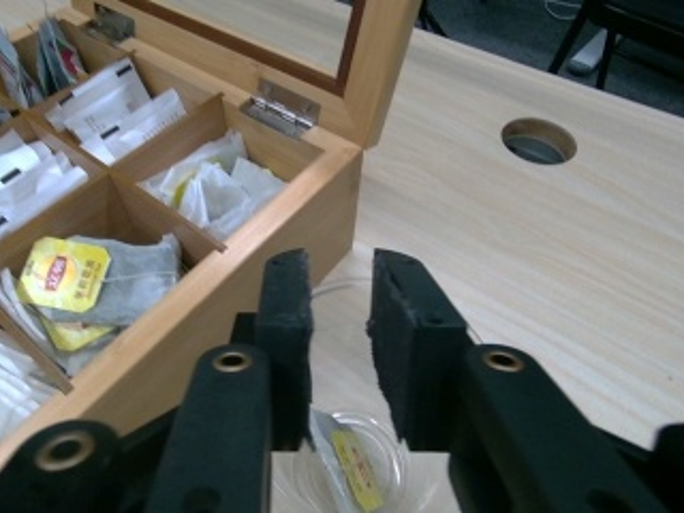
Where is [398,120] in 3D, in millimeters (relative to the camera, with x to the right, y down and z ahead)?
(40, -99, 343)

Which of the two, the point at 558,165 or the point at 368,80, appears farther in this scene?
the point at 558,165

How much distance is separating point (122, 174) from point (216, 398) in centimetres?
16.5

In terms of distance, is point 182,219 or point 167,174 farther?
point 167,174

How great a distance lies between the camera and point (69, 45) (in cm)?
27.4

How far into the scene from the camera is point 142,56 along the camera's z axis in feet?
0.814

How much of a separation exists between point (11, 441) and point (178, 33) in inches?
8.29

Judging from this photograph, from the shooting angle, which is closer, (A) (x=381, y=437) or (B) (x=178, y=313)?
(B) (x=178, y=313)

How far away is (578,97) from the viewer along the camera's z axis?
36.9 cm

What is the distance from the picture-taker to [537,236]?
0.284 meters

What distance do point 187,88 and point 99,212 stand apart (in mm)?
84

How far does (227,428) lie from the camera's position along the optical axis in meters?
0.056

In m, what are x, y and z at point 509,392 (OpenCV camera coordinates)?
(0.022, 0.018, 0.065)

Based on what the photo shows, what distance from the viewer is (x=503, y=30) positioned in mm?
1656

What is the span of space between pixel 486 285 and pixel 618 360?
7.0 centimetres

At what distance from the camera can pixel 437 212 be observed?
0.291m

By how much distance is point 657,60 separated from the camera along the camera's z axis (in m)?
1.534
